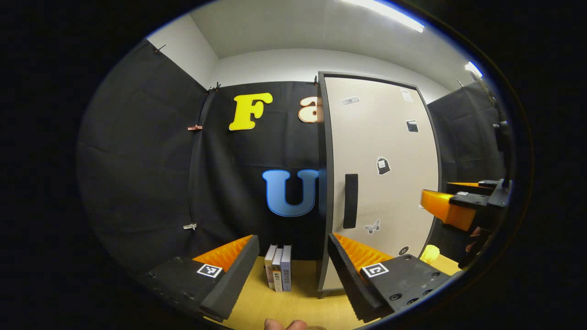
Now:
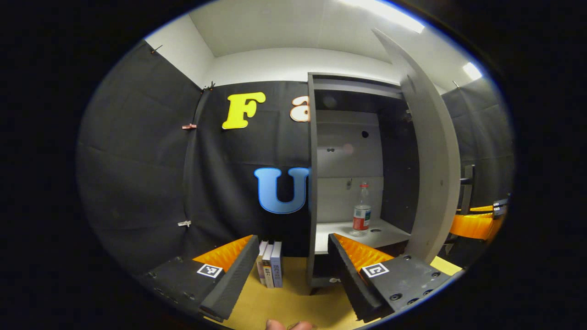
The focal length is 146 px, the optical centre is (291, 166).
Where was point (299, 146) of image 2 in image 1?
[308, 148]
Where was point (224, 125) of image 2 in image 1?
[230, 127]
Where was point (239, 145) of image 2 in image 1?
[246, 146]
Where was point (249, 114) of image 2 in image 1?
[256, 115]
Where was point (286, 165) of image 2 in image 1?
[295, 167]
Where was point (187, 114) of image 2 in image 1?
[193, 115]
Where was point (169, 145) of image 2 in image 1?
[174, 147]
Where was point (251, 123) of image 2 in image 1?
[259, 124]
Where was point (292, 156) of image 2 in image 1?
[301, 158]
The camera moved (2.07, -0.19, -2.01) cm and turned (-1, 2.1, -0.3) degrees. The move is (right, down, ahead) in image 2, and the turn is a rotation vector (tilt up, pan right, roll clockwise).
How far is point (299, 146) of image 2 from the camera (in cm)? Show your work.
Same point in image 1: (308, 148)
Lens distortion: small
Corrected for the turn = (308, 148) rotated by (1, -2.1, 0.3) degrees = (303, 146)
Disparity in x = 303 - 299 = 4 px, too small to triangulate
Depth ≈ 83.8 cm
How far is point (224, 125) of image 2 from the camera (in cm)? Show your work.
Same point in image 1: (230, 127)
Lens distortion: too large to triangulate
Depth ≈ 84.4 cm
